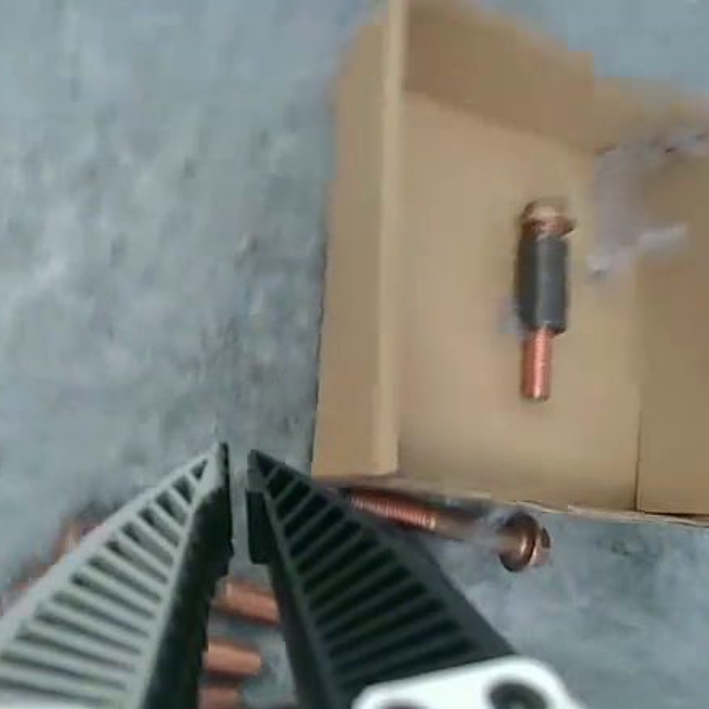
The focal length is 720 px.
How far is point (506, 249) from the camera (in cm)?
27.1
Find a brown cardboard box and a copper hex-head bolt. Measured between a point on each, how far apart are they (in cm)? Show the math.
Brown cardboard box: at (469, 119), depth ≈ 27.6 cm
Copper hex-head bolt: at (541, 281), depth ≈ 26.2 cm
Difference across the image ≈ 6.8 cm
Depth difference = 27.6 - 26.2 = 1.4 cm
Total distance = √(difference across the image² + depth difference²) = √(6.8² + 1.4²) = 6.9 cm
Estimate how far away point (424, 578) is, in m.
0.095
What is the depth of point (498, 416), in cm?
25.4
